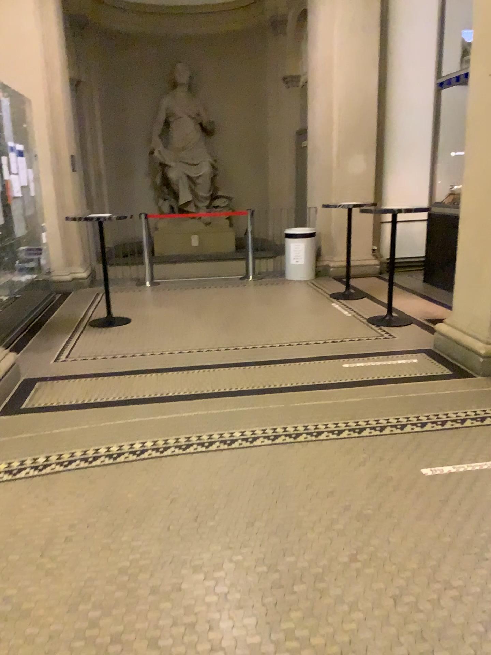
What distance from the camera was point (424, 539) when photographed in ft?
7.02

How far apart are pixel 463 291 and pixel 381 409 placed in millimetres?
1334

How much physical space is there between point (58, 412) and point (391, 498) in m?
2.10

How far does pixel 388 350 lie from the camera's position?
4379 millimetres

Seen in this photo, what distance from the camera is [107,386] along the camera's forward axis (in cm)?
384

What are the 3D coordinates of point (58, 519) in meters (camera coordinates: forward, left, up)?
(2.34, 0.80, -0.86)

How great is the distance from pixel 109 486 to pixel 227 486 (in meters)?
0.56

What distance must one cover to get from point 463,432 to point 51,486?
2.18m

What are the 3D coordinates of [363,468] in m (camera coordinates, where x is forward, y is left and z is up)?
(2.67, -0.58, -0.73)

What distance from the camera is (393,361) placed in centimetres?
416

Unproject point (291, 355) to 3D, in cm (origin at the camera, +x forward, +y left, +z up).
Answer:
(436, -38, -28)

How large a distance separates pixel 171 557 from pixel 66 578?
38cm

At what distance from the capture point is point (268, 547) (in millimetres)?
2115

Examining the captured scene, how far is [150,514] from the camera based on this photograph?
2.35 meters

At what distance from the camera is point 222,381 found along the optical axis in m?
3.89

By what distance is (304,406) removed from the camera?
3.42 m

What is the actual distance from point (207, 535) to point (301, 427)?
1086mm

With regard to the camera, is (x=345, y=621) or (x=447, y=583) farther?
(x=447, y=583)

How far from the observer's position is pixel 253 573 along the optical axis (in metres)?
1.98
